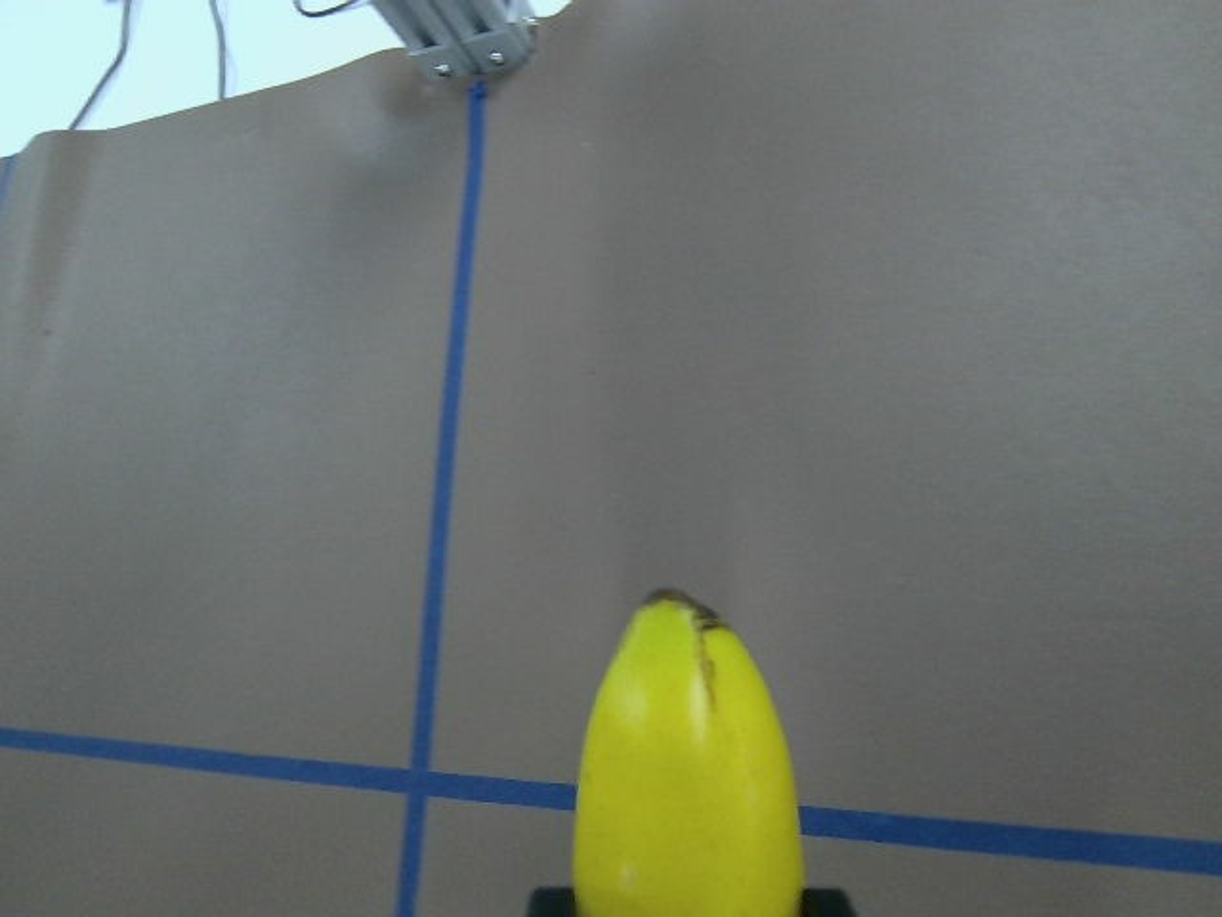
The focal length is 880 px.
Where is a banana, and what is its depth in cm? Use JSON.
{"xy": [684, 830], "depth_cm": 13.7}
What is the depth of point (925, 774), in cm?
31.5
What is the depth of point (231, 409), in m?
0.490
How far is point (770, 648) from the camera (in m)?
0.348
